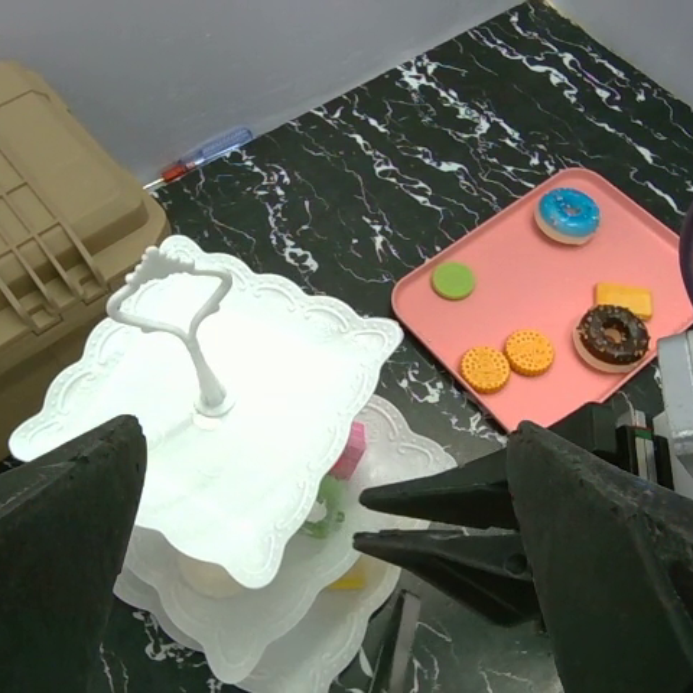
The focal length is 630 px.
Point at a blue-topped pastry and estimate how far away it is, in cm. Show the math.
Position in the image: (568, 212)
Endpoints: (537, 209), (598, 222)
Span in the image = sqrt((598 - 537)**2 + (222 - 209)**2) = 62 px
True span ~ 6.5 cm
Distance from the camera = focal length * true span / span in the image = 630 * 6.5 / 62 = 66.0 cm
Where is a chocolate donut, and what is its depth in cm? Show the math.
Position in the image: (611, 332)
Endpoints: (584, 317), (639, 361)
Span in the image = sqrt((639 - 584)**2 + (361 - 317)**2) = 70 px
True span ~ 6.5 cm
Distance from the camera = focal length * true span / span in the image = 630 * 6.5 / 70 = 58.5 cm
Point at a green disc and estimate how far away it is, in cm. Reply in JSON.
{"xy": [454, 280], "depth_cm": 64.7}
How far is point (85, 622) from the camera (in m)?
0.114
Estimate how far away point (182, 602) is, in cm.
37.5
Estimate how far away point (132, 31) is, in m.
0.600
